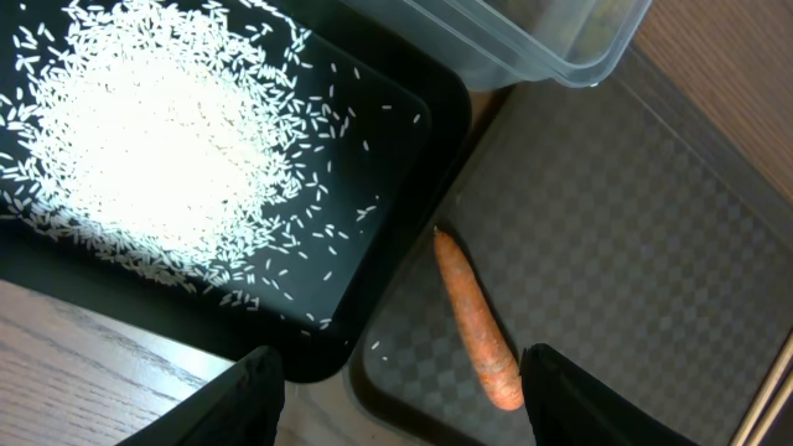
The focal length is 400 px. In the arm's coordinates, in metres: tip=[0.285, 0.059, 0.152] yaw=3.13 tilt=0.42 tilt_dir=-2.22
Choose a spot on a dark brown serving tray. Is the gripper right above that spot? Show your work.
Dark brown serving tray: at (621, 222)
Where the gripper would land: (331, 247)
Error right in the picture: about 0.213 m
Error up in the picture: about 0.012 m
Picture right, in the arm's axes = (cos(yaw), sin(yaw)) = (cos(3.13), sin(3.13)) = (-1.000, 0.012)
Picture up, in the arm's axes = (-sin(yaw), cos(yaw)) = (-0.012, -1.000)
Move = error right * picture right + error up * picture up = 0.213 * (-1.000, 0.012) + 0.012 * (-0.012, -1.000) = (-0.213, -0.009) m
Target = tip + move = (0.285, 0.059) + (-0.213, -0.009) = (0.072, 0.050) m
Length of the move = sqrt((-0.213)^2 + (-0.009)^2) = 0.213 m
Lined up (within 0.02 m)? 0.213 >= 0.02, so no
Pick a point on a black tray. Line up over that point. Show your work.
Black tray: at (42, 265)
Where the gripper would land: (331, 247)
Error right in the picture: about -0.147 m
Error up in the picture: about -0.004 m
Picture right, in the arm's axes = (cos(yaw), sin(yaw)) = (cos(3.13), sin(3.13)) = (-1.000, 0.012)
Picture up, in the arm's axes = (-sin(yaw), cos(yaw)) = (-0.012, -1.000)
Move = error right * picture right + error up * picture up = -0.147 * (-1.000, 0.012) + (-0.004) * (-0.012, -1.000) = (0.147, 0.002) m
Target = tip + move = (0.285, 0.059) + (0.147, 0.002) = (0.432, 0.061) m
Length of the move = sqrt(0.147^2 + 0.002^2) = 0.147 m
Lined up to begin with (within 0.02 m)? 0.147 >= 0.02, so no
